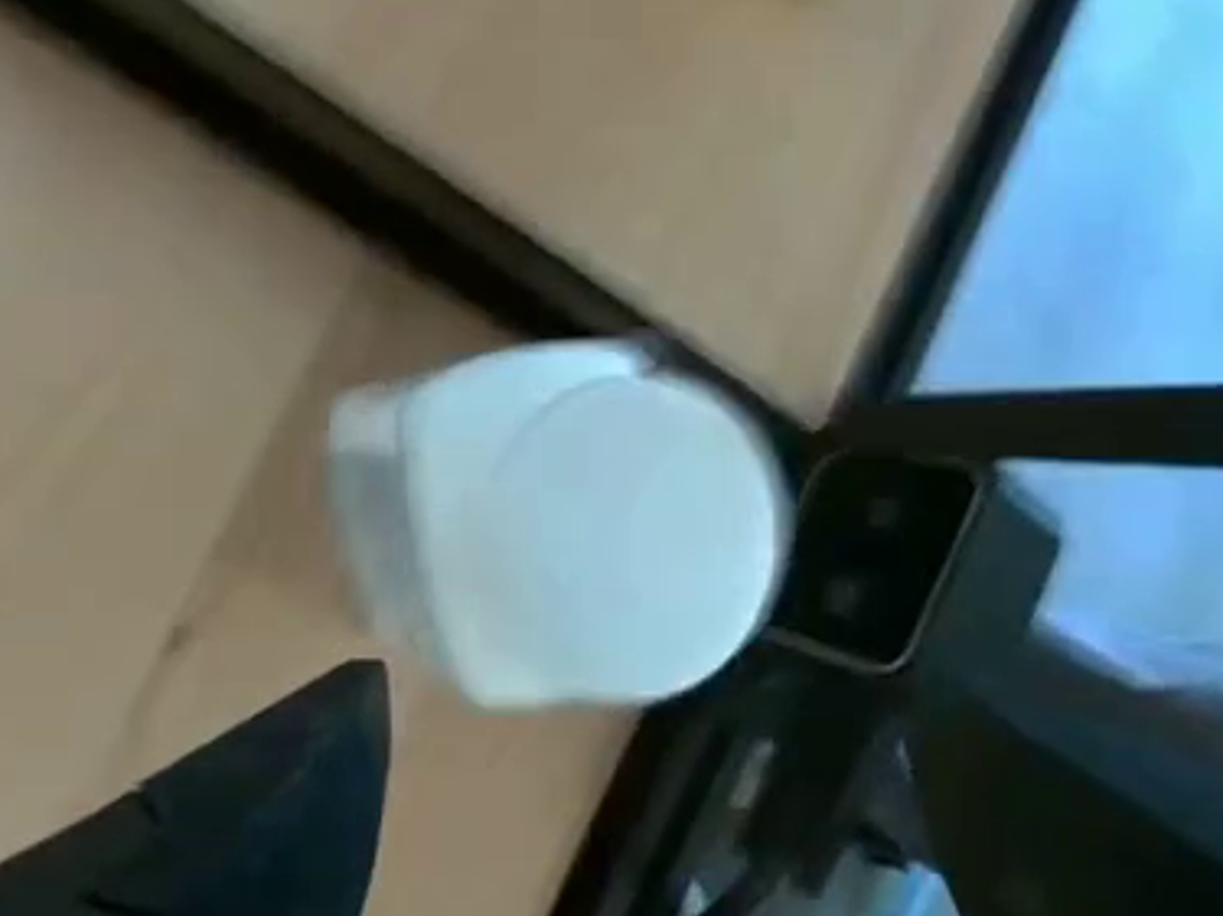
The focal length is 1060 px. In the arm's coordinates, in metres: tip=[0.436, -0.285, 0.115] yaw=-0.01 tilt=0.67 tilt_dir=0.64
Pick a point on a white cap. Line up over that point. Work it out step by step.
White cap: at (572, 523)
Where the gripper would land: (493, 687)
Gap right in the image ≈ 0.006 m
Gap up in the image ≈ 0.021 m
Image right, in the arm's axes = (cos(yaw), sin(yaw)) = (cos(-0.01), sin(-0.01)) = (1.000, -0.010)
Image up, in the arm's axes = (-sin(yaw), cos(yaw)) = (0.010, 1.000)
Move = gap right × image right + gap up × image up = 0.006 × (1.000, -0.010) + 0.021 × (0.010, 1.000) = (0.006, 0.021) m
Target = tip + move = (0.436, -0.285) + (0.006, 0.021) = (0.442, -0.264) m
Length of the move = √(0.006² + 0.021²) = 0.022 m
Lined up before moving (within 0.02 m)? 0.022 ≥ 0.02, so no
